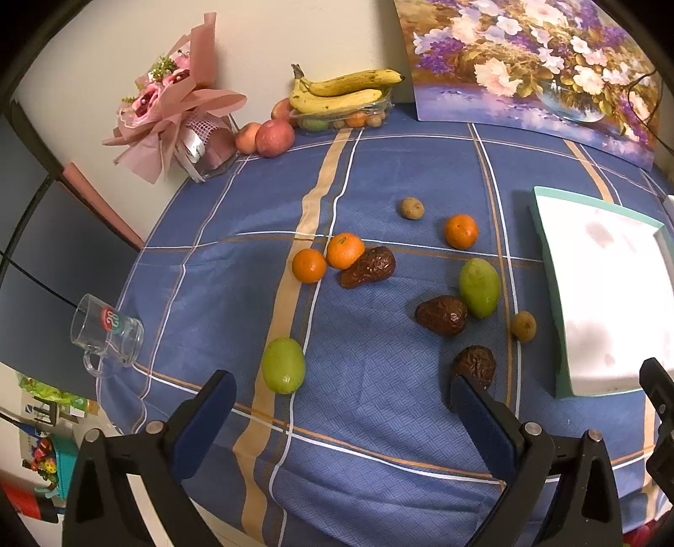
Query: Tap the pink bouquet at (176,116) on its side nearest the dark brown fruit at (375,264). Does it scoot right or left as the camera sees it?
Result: left
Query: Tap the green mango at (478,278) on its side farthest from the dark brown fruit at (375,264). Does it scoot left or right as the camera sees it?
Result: left
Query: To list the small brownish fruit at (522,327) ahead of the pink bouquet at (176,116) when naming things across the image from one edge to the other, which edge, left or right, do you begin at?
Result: right
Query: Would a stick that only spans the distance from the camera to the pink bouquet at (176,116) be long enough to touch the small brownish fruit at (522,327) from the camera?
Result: yes
